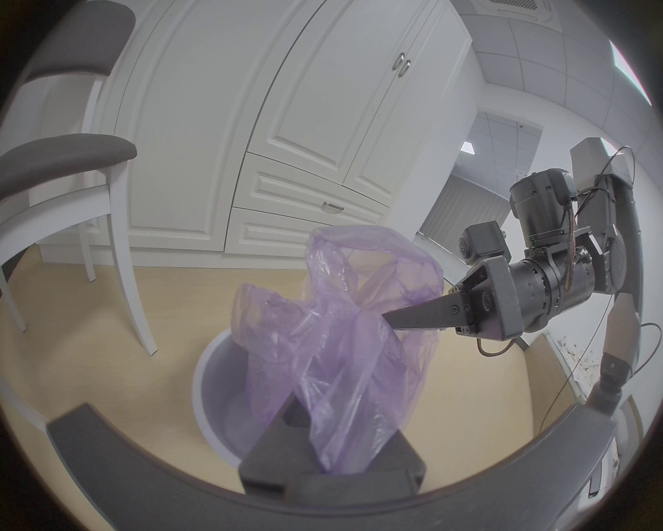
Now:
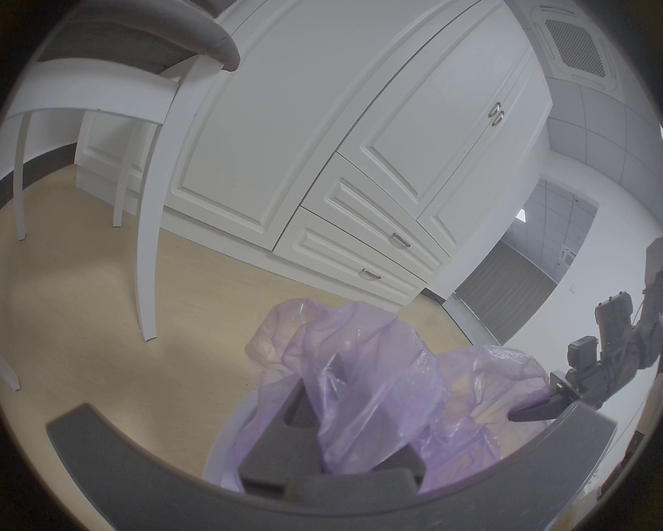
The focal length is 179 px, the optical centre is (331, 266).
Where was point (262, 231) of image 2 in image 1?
[209, 238]
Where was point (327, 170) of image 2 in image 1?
[245, 170]
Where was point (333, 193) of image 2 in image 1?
[256, 187]
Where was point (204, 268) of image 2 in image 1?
[174, 285]
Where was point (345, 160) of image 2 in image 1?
[257, 156]
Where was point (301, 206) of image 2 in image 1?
[234, 207]
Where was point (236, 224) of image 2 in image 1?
[186, 240]
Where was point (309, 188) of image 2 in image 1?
[235, 190]
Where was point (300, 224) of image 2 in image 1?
[238, 221]
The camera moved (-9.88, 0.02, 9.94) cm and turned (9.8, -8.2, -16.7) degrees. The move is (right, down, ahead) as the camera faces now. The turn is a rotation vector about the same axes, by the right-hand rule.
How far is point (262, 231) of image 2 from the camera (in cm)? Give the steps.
Same point in image 1: (209, 238)
Lens distortion: too large to triangulate
Estimated depth ≈ 51.9 cm
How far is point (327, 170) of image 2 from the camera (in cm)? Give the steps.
Same point in image 1: (245, 170)
Lens distortion: too large to triangulate
Estimated depth ≈ 45.7 cm
